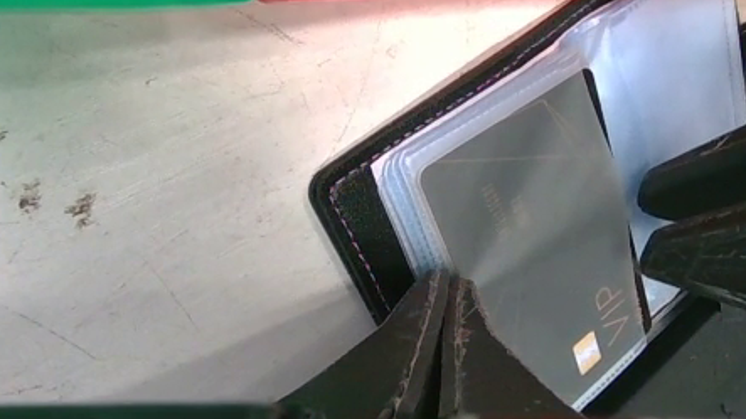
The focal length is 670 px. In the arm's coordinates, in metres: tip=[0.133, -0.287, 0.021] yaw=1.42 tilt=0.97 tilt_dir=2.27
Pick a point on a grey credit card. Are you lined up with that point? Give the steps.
Grey credit card: at (527, 206)
Going straight down, the gripper lands at: (435, 286)
Error right in the picture ≈ 0.028 m
Error up in the picture ≈ 0.015 m
Picture right, in the arm's axes = (cos(yaw), sin(yaw)) = (cos(1.42), sin(1.42)) = (0.150, 0.989)
Picture up, in the arm's axes = (-sin(yaw), cos(yaw)) = (-0.989, 0.150)
Move = error right × picture right + error up × picture up = 0.028 × (0.150, 0.989) + 0.015 × (-0.989, 0.150) = (-0.011, 0.030) m
Target = tip + move = (0.133, -0.287) + (-0.011, 0.030) = (0.122, -0.257) m
Distance to move = √((-0.011)² + 0.030²) = 0.032 m
Lined up (within 0.02 m)? 0.032 ≥ 0.02, so no
